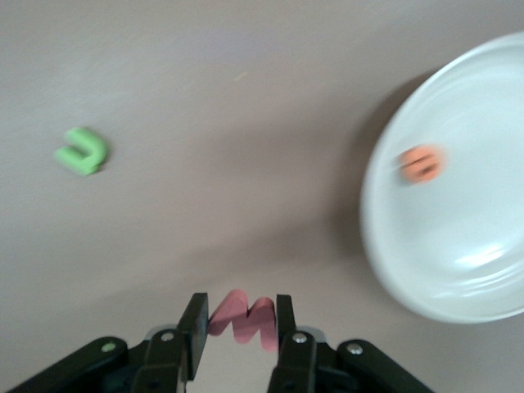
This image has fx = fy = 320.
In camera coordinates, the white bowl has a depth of 0.244 m.
